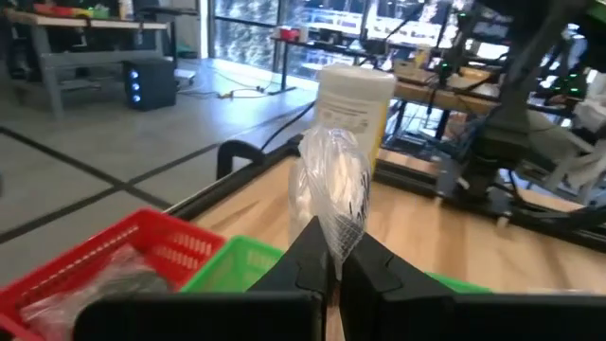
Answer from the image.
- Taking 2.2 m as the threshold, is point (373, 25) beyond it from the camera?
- yes
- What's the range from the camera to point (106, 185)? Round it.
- Its depth is about 2.0 m.
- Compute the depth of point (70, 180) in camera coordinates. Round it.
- 2.0 m from the camera.
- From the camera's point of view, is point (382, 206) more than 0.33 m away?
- yes
